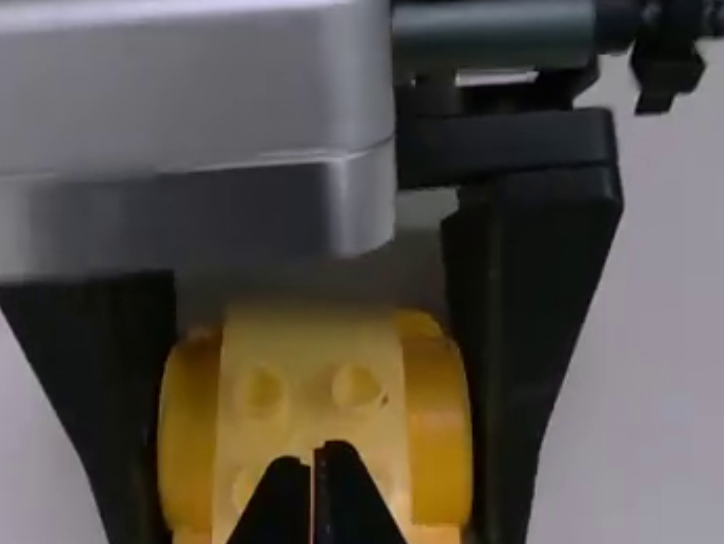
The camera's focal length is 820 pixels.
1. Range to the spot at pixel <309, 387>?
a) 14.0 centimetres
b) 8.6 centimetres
a
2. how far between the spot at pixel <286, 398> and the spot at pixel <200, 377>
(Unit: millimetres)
18 millimetres
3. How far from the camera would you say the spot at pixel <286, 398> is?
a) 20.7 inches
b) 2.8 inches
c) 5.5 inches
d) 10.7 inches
c
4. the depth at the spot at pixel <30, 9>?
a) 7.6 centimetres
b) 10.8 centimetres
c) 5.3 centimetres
a
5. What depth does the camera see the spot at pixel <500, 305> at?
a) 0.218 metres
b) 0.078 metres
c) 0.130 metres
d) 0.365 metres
c
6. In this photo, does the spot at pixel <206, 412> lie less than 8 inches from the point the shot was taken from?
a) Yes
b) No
a
